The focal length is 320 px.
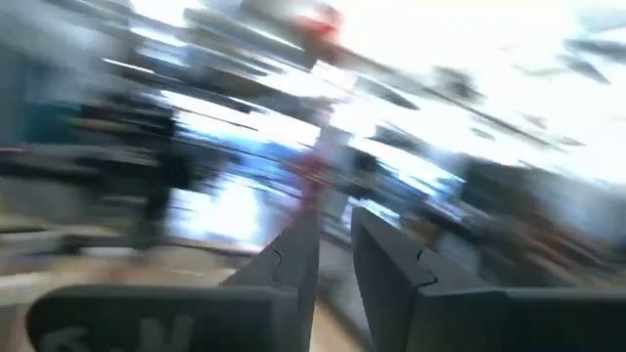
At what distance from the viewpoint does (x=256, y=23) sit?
9.648ft

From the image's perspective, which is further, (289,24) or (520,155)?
(289,24)

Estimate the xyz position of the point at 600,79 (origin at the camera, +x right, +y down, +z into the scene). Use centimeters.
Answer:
(230.6, -77.9, 249.6)

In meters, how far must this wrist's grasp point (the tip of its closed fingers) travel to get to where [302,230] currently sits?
0.028

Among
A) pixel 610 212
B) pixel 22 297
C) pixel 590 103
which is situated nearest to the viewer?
pixel 22 297

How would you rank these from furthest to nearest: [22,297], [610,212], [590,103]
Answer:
[590,103]
[610,212]
[22,297]

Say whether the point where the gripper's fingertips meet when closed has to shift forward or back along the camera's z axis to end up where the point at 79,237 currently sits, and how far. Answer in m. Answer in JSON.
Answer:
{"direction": "forward", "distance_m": 0.538}

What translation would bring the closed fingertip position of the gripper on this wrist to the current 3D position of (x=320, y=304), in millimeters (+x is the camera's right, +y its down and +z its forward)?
(11, 248, 555)

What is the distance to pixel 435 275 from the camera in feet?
0.202

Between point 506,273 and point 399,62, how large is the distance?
199.3 centimetres

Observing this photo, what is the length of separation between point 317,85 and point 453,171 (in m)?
1.473

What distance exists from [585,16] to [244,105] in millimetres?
2862

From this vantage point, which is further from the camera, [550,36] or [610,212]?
[550,36]

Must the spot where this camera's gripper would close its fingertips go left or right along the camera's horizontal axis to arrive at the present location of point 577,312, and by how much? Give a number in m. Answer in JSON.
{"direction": "right", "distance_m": 0.019}

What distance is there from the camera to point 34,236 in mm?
590

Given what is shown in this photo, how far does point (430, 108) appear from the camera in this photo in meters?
2.968

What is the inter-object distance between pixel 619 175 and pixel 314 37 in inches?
106.82

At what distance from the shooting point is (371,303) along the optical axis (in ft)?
0.268

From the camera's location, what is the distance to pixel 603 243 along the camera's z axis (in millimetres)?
2291

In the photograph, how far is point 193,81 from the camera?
9.150ft

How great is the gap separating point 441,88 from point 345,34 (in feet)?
3.354

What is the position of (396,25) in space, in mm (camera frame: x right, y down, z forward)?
(775, -1360, 2824)

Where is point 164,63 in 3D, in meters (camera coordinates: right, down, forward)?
(-1.252, -0.987, 2.713)

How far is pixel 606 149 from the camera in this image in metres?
2.452

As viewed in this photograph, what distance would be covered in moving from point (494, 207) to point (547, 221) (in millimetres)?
374

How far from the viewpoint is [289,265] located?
0.066 metres

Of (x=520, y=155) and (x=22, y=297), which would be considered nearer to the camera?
(x=22, y=297)
